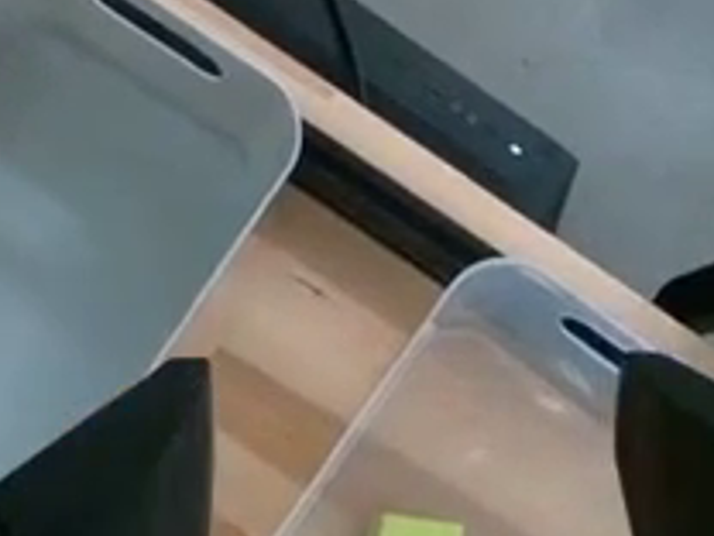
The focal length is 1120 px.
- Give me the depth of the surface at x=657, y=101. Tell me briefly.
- Around 145.9 cm.
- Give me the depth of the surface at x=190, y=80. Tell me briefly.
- Around 40.7 cm.
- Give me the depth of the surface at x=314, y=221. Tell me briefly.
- Around 45.3 cm.
